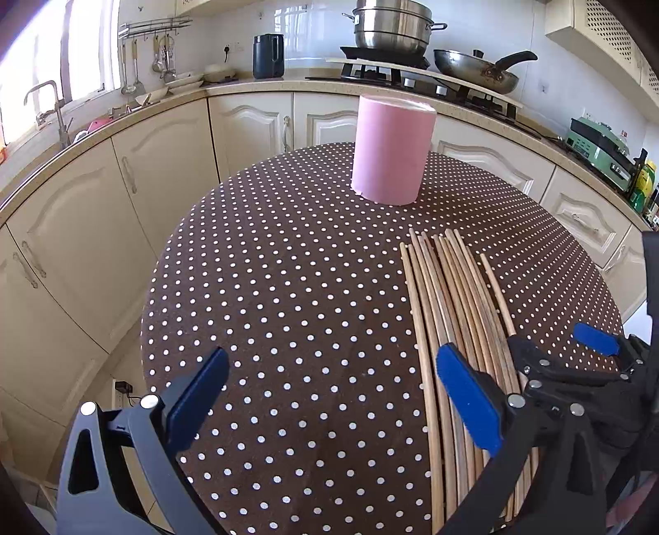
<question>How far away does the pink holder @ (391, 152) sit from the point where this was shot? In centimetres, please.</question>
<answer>22</answer>
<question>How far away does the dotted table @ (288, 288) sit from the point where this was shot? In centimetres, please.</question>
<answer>18</answer>
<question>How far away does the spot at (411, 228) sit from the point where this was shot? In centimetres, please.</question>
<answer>24</answer>
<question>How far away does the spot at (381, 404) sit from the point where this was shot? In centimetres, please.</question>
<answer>13</answer>
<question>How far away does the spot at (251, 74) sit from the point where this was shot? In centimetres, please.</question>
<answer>109</answer>
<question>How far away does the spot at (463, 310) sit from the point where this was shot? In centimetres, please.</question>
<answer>17</answer>
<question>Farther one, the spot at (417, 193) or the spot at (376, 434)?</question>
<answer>spot at (417, 193)</answer>
